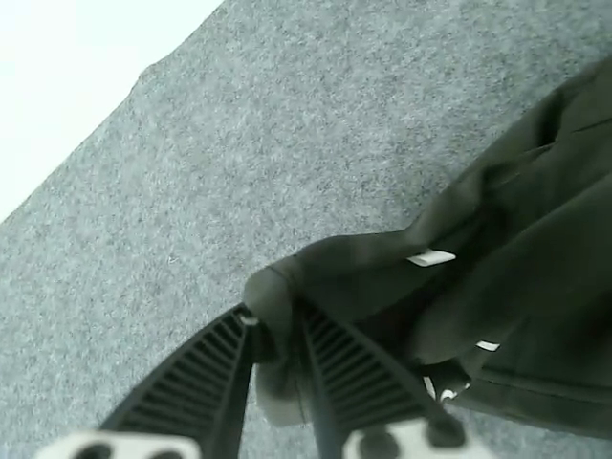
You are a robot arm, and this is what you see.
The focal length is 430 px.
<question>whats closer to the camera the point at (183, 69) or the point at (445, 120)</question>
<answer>The point at (445, 120).</answer>
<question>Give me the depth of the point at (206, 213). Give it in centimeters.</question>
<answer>31.9 centimeters.</answer>
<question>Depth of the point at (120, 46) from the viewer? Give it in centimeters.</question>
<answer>36.6 centimeters.</answer>
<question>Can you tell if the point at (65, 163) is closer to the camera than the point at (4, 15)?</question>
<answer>No.</answer>
